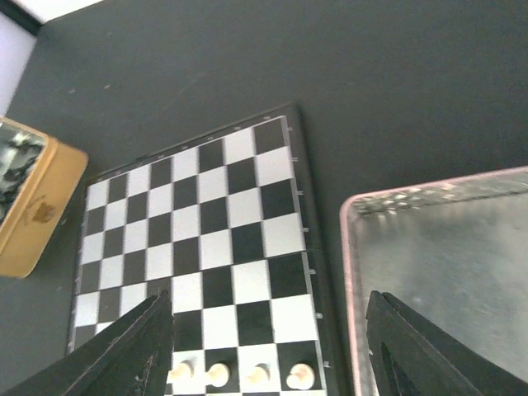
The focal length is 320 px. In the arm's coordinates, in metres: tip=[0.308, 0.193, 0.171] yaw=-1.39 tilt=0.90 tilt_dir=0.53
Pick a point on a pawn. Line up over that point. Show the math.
Pawn: at (301, 379)
Where the gripper would land: (344, 317)
Error right in the image ~ -0.037 m
Error up in the image ~ -0.038 m
Image right, in the arm's axes = (cos(yaw), sin(yaw)) = (cos(-1.39), sin(-1.39)) = (0.180, -0.984)
Image up, in the arm's axes = (-sin(yaw), cos(yaw)) = (0.984, 0.180)
Move = error right * image right + error up * image up = -0.037 * (0.180, -0.984) + (-0.038) * (0.984, 0.180) = (-0.044, 0.030) m
Target = tip + move = (0.308, 0.193) + (-0.044, 0.030) = (0.264, 0.223) m
Length of the move = sqrt((-0.044)**2 + 0.030**2) = 0.053 m
Lined up before moving (within 0.02 m)? 0.053 >= 0.02, so no
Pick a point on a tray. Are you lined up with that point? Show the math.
Tray: at (442, 245)
Where the gripper would land: (344, 317)
Error right in the image ~ 0.063 m
Error up in the image ~ 0.048 m
Image right, in the arm's axes = (cos(yaw), sin(yaw)) = (cos(-1.39), sin(-1.39)) = (0.180, -0.984)
Image up, in the arm's axes = (-sin(yaw), cos(yaw)) = (0.984, 0.180)
Move = error right * image right + error up * image up = 0.063 * (0.180, -0.984) + 0.048 * (0.984, 0.180) = (0.059, -0.053) m
Target = tip + move = (0.308, 0.193) + (0.059, -0.053) = (0.367, 0.140) m
Length of the move = sqrt(0.059**2 + (-0.053)**2) = 0.079 m
Lined up (within 0.02 m)? 0.079 >= 0.02, so no
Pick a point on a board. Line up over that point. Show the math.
Board: at (208, 220)
Where the gripper would land: (344, 317)
Error right in the image ~ -0.124 m
Error up in the image ~ 0.086 m
Image right, in the arm's axes = (cos(yaw), sin(yaw)) = (cos(-1.39), sin(-1.39)) = (0.180, -0.984)
Image up, in the arm's axes = (-sin(yaw), cos(yaw)) = (0.984, 0.180)
Move = error right * image right + error up * image up = -0.124 * (0.180, -0.984) + 0.086 * (0.984, 0.180) = (0.062, 0.137) m
Target = tip + move = (0.308, 0.193) + (0.062, 0.137) = (0.370, 0.330) m
Length of the move = sqrt(0.062**2 + 0.137**2) = 0.150 m
Lined up before moving (within 0.02 m)? 0.150 >= 0.02, so no
